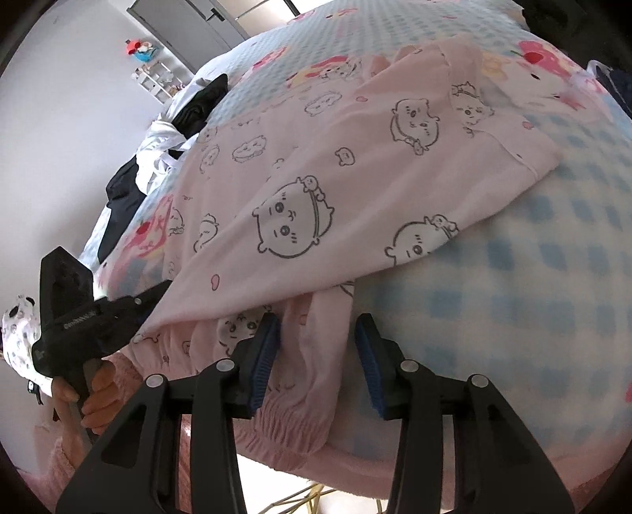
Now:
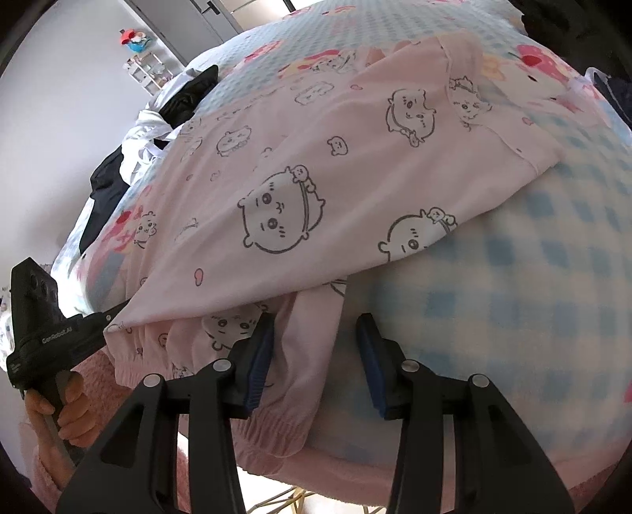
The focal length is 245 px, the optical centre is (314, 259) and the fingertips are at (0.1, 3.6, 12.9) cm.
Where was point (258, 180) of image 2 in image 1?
[271, 190]
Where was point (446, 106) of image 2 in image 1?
[449, 113]
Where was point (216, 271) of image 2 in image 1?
[232, 276]
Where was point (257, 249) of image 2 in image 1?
[270, 255]
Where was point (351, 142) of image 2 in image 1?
[358, 152]
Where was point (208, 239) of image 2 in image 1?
[224, 246]
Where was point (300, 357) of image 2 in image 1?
[318, 357]
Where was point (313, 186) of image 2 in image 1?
[323, 195]
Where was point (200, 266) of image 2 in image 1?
[217, 272]
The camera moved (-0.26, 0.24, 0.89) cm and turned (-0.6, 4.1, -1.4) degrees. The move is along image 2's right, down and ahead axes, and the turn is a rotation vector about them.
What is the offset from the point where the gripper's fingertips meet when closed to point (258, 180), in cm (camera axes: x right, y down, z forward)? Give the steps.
Match in image 1: (271, 190)
Lens distortion: small
Corrected for the turn = (271, 190) rotated by (0.6, -4.1, 1.4) degrees = (254, 185)
Shift in y = 185 − 180 = 5 px, too small to triangulate
Depth ≈ 12.2 cm
Right of the camera ≈ -2.9 cm
Down from the camera ≈ -4.2 cm
From the fingertips = (right, down, depth) − fingertips = (-2.9, -4.2, 12.2) − (0.1, 3.6, 12.9) = (-3.0, -7.8, -0.7) cm
Between the fingers? no
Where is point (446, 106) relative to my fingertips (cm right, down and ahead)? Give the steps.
Match in image 1: (449, 113)
Lens distortion: significant, but it mostly cancels in the depth
Corrected for the turn = (449, 113) rotated by (0.6, -4.1, 1.4) degrees = (431, 118)
Shift in x = 431 − 446 = -15 px
Pixels from centre = 431 − 314 = 117 px
Depth = (focal length × move right − pixels from centre × move ahead) ÷ shift = (245 × (-0.26) − 117 × 0.89) ÷ (-15) = (-63.7 − 104.13) ÷ (-15) = -167.83 ÷ (-15) = 11.2 cm
Right of the camera ≈ 8.1 cm
Down from the camera ≈ -9.4 cm
From the fingertips = (right, down, depth) − fingertips = (8.1, -9.4, 11.2) − (0.1, 3.6, 12.9) = (8.0, -13.0, -1.7) cm
Between the fingers? no
